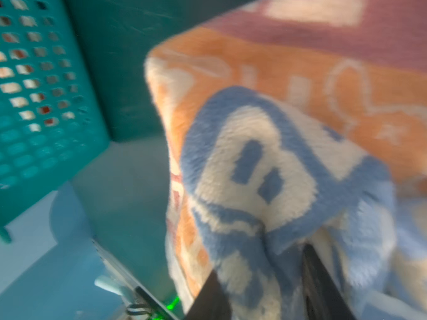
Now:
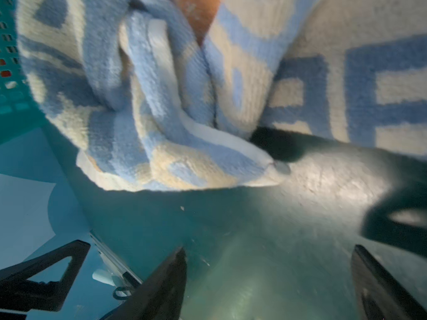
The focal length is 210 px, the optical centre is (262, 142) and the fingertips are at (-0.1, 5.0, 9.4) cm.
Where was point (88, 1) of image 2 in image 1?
[328, 193]
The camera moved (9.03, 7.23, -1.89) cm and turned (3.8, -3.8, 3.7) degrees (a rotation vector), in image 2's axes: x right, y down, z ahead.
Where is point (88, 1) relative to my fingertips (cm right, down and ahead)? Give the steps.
Match in image 1: (328, 193)
Lens distortion: small
Corrected for the turn = (328, 193) rotated by (-3.8, 3.8, -3.7) degrees = (349, 204)
Parallax in x = 349 - 88 = 261 px
Pixels from centre = 349 - 262 = 87 px
Depth = (focal length × move right - pixels from centre × move ahead) / parallax = (210 × 9.03 - 87 × (-1.89)) / 261 = (1896.3 - (-164.43)) / 261 = 2060.73 / 261 = 7.9 cm
Right of the camera ≈ -6.6 cm
Down from the camera ≈ -5.0 cm
From the fingertips = (right, down, depth) - fingertips = (-6.6, -5.0, 7.9) - (-0.1, 5.0, 9.4) = (-6.5, -10.0, -1.5) cm
Would the fingertips close on that exact spot? no
